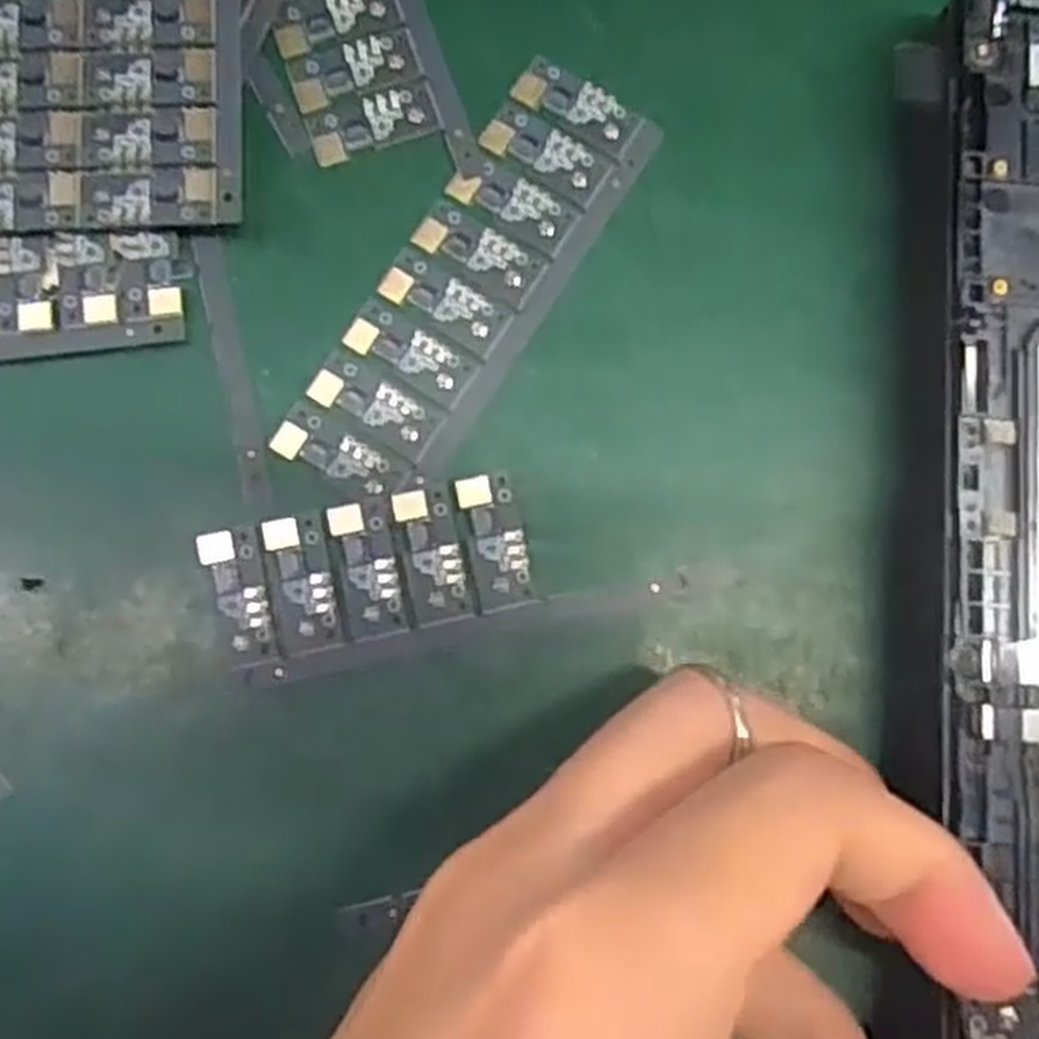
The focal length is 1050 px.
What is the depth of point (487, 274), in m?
0.205
